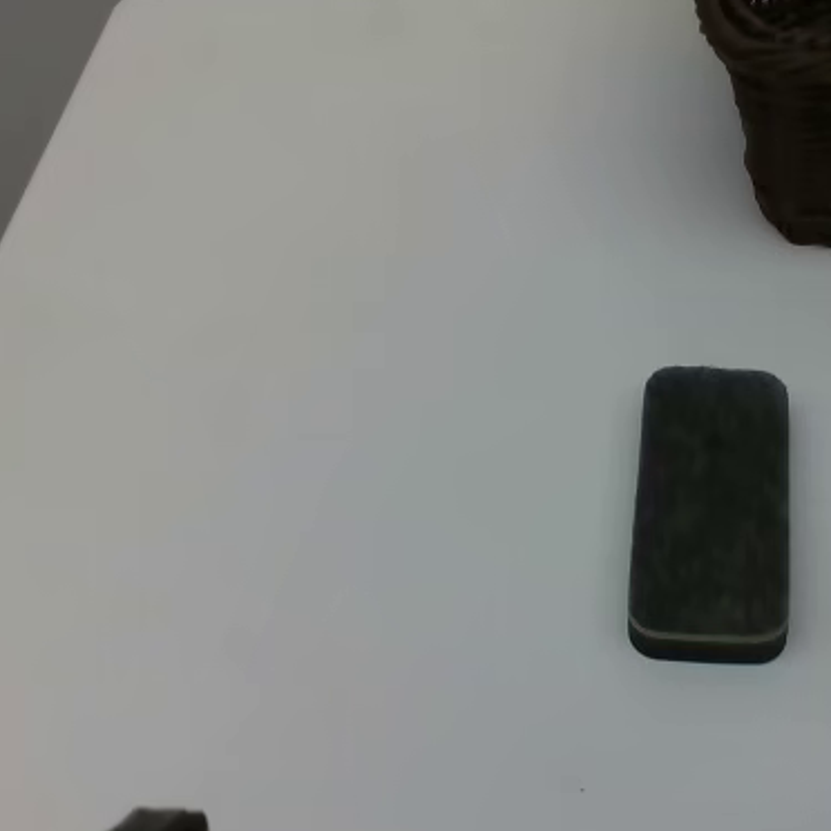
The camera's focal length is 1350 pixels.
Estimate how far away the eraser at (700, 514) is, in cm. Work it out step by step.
Real span: about 4.3 cm
Edge pixels: (635, 514), (789, 514)
Span in the image = 789 - 635 = 154 px
Depth = focal length * real span / span in the image = 1350 * 4.3 / 154 = 37.7 cm
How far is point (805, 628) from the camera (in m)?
0.37
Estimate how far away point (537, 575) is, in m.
0.38
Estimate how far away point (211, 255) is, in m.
0.47
